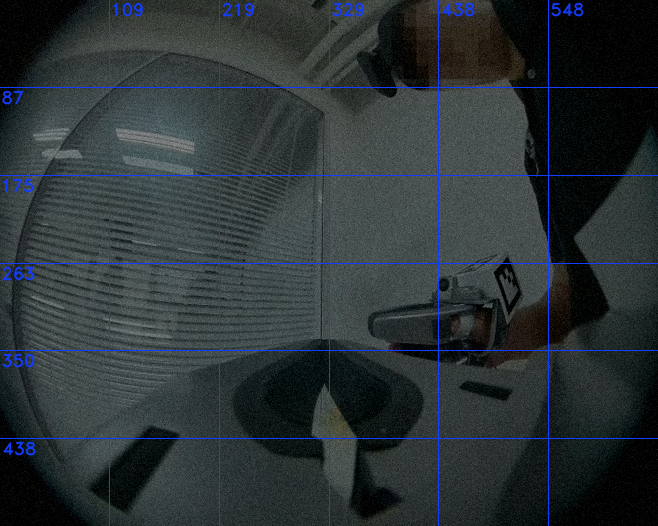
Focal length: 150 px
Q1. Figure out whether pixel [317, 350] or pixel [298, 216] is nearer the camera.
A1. pixel [317, 350]

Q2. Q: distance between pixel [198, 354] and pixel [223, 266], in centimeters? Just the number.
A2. 27.1

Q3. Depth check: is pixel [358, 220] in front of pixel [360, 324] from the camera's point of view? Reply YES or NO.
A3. NO.

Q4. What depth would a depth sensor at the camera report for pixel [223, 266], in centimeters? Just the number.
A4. 41.4

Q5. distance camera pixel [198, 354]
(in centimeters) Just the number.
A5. 32.6

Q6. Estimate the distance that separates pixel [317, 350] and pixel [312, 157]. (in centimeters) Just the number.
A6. 83.3

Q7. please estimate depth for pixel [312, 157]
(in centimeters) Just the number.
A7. 68.1

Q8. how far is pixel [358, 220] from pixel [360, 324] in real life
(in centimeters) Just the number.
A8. 51.3

